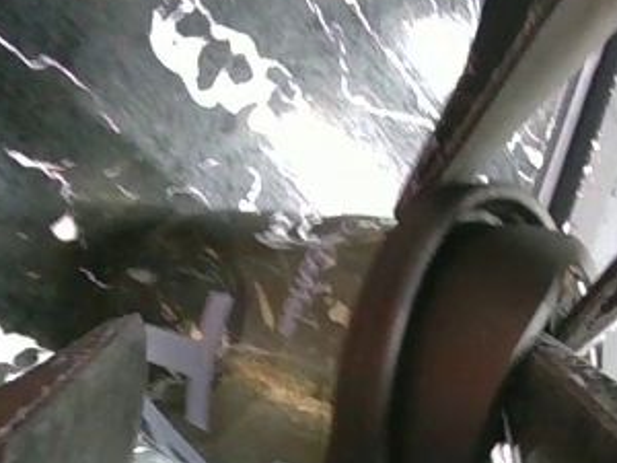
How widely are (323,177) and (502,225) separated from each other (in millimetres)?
111

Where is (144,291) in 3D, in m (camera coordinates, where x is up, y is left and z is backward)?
(-0.014, 0.039, -0.193)

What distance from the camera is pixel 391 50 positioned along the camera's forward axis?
11.07 inches

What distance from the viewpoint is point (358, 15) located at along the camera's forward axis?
266 mm

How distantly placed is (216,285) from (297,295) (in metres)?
0.024

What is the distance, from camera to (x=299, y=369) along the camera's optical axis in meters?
0.146

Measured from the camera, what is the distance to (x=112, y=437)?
12.7 centimetres

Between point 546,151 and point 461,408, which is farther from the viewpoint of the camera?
point 546,151

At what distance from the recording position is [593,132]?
41.2 centimetres

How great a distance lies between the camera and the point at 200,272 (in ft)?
0.587

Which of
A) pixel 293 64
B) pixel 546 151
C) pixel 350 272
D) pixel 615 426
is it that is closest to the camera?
pixel 615 426

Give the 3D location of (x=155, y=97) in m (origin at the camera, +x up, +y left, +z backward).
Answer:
(0.035, 0.040, -0.211)

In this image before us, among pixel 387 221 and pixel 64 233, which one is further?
pixel 64 233

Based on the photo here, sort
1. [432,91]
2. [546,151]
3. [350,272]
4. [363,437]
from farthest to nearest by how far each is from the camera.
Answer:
[546,151]
[432,91]
[350,272]
[363,437]

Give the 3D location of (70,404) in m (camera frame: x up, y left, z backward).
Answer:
(-0.023, 0.031, -0.106)

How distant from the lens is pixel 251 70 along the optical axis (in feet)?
0.770

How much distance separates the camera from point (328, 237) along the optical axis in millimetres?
165

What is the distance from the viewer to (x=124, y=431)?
13.4cm

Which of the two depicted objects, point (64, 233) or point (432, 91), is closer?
point (64, 233)

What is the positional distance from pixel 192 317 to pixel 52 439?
0.238ft

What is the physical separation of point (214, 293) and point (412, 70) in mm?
153

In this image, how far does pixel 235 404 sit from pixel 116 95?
0.291 feet

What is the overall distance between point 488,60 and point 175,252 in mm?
91
